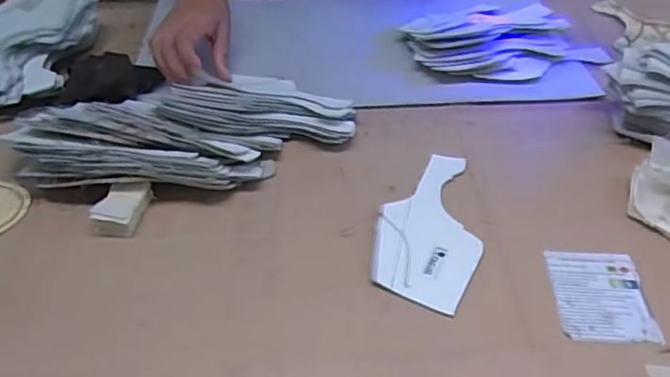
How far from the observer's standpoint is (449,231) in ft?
1.659

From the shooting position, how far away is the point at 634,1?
2.730 feet

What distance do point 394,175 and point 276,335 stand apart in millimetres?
208

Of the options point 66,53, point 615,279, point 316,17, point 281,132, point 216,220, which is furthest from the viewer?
point 316,17

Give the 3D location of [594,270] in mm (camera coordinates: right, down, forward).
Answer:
(216, 68, 478)

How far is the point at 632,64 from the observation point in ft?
1.865

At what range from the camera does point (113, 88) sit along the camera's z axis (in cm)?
62.5

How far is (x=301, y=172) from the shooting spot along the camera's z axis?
1.883 feet

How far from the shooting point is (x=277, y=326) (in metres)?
0.440

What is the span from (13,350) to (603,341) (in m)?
0.440

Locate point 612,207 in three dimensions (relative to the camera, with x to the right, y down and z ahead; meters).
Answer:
(0.255, 0.018, 0.524)

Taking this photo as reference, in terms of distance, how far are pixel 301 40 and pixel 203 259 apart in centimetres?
37.1

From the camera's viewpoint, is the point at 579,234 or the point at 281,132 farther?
the point at 281,132

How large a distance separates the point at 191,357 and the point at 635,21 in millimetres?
730

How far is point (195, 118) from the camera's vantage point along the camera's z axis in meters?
0.566

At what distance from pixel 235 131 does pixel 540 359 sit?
13.50 inches

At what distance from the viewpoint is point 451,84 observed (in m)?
0.682

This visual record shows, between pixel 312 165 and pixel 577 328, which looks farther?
pixel 312 165

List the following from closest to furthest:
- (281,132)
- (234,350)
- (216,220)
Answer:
(234,350) < (216,220) < (281,132)

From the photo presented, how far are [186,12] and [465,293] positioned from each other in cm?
45.4

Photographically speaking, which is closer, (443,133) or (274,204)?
(274,204)

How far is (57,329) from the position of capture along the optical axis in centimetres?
43.5

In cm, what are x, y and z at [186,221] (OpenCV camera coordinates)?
(-13.6, 3.1, 52.6)
